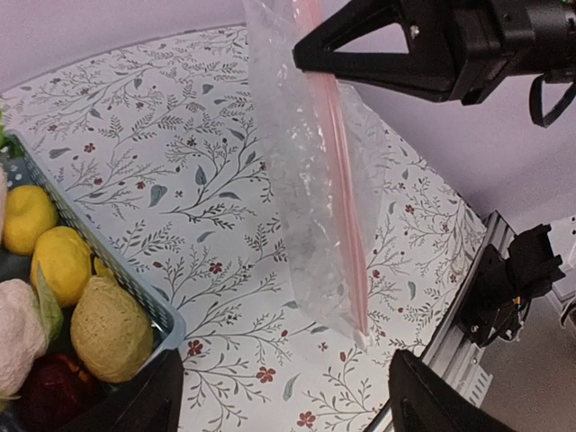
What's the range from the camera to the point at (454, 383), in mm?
316

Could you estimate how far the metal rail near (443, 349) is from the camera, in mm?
340

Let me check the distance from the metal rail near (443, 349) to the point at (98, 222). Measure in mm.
452

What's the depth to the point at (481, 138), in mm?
500

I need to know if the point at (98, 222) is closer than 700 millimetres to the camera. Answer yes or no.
yes

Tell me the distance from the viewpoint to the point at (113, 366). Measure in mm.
185

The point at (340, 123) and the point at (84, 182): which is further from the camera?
point at (84, 182)

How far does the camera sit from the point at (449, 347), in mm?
344

